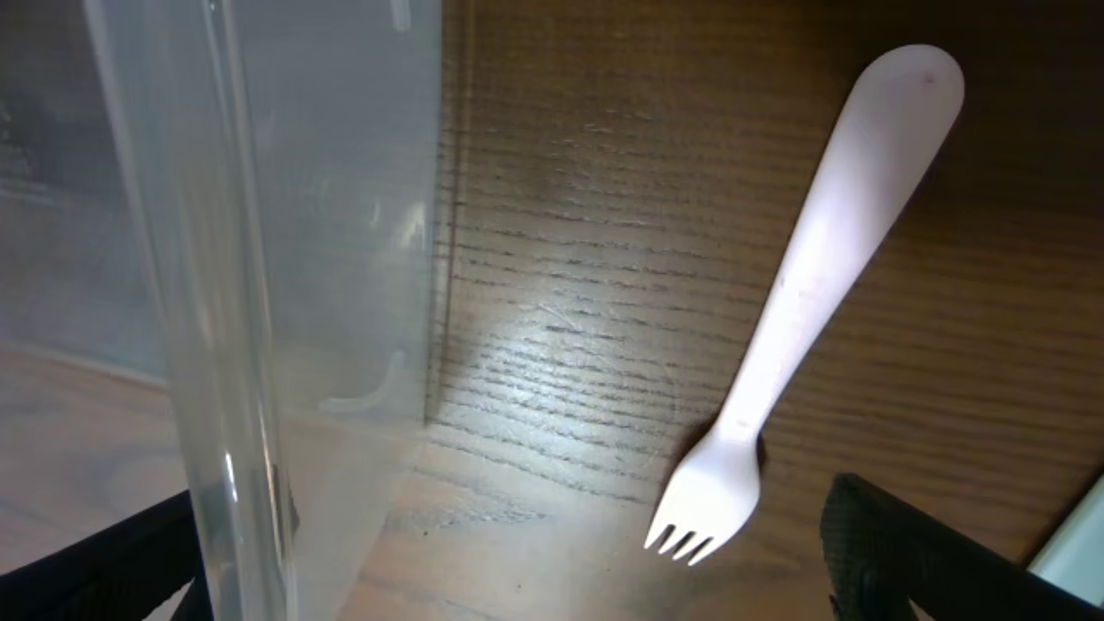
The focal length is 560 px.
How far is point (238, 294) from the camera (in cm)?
16.5
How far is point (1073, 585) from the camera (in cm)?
15.7
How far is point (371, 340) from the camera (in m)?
0.171
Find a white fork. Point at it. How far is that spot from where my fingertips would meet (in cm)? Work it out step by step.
Where the fingertips would meet: pixel (545, 513), depth ~ 9.5 cm
White fork: pixel (903, 104), depth ~ 11.9 cm
Forward = object depth - fingertip depth = 11.9 - 9.5 = 2.4 cm
Right of the fingertips ~ 7.7 cm
Down from the fingertips ~ -7.9 cm
Distance = sqrt(forward**2 + right**2 + down**2) = sqrt(2.4**2 + 7.7**2 + (-7.9)**2) = 11.3 cm
